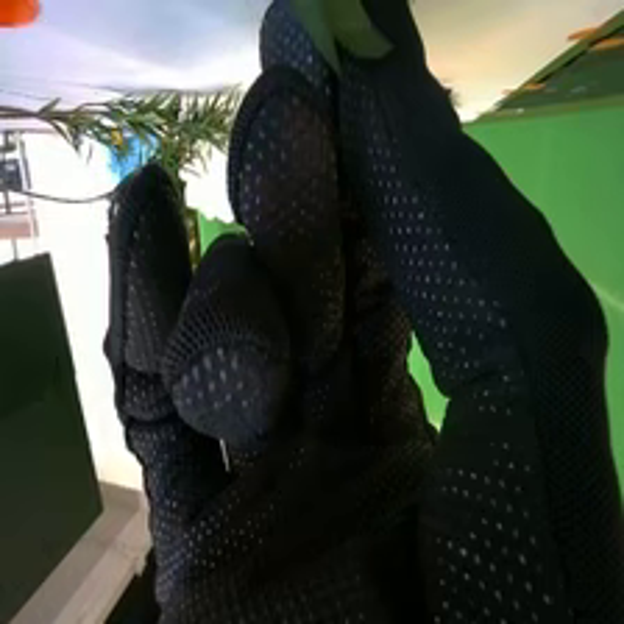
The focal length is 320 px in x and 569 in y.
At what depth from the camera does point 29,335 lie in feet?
1.926

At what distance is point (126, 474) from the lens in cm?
264.2

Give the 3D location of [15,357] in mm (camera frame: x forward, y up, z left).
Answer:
(564, -49, 541)

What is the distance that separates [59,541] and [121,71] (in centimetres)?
74.9

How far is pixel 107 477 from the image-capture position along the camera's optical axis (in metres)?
2.677

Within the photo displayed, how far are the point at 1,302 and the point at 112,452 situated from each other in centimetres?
247.9

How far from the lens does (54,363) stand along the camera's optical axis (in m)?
0.632

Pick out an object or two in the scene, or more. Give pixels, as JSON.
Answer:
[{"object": "spiky green sprig", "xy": [174, 129]}]

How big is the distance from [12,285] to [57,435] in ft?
0.602

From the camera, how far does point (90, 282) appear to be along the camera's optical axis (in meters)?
2.467

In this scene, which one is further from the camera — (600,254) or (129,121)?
(600,254)

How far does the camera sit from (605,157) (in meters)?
0.630

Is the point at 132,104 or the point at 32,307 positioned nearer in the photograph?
the point at 132,104

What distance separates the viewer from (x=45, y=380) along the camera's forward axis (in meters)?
0.614

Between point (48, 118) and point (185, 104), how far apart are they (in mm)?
72

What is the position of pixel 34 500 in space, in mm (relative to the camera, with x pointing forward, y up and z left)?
(585, -201, 525)

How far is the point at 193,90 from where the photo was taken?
0.451ft
